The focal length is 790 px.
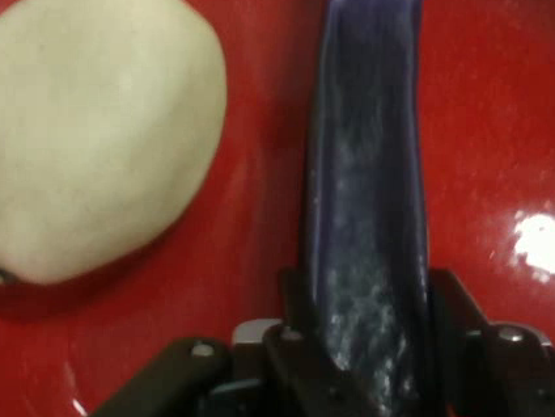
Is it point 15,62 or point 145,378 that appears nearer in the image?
point 145,378

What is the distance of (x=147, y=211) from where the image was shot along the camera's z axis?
213mm

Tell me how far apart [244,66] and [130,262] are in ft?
0.254

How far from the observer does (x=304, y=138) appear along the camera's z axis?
0.258 metres

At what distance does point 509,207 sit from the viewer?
0.246 meters

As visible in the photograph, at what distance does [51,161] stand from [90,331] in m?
0.064

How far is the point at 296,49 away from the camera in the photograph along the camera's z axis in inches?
10.58

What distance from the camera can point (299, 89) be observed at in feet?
0.866

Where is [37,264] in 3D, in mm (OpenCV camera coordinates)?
(-63, 15, 208)

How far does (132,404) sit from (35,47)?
119 mm

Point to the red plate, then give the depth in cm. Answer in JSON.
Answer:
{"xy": [522, 51], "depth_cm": 26.1}

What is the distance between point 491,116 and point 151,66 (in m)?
0.114

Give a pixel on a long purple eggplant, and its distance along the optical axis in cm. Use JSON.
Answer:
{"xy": [368, 169], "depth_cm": 18.8}

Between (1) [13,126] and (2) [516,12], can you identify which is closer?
(1) [13,126]

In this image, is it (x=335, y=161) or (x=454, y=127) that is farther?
(x=454, y=127)

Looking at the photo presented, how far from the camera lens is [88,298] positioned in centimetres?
24.2

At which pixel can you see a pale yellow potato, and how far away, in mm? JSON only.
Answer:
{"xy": [85, 123], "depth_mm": 197}

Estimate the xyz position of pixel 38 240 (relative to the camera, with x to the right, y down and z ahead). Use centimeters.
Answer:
(-6.2, 0.8, 20.3)

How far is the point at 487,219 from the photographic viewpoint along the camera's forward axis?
245mm

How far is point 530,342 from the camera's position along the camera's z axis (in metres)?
0.135
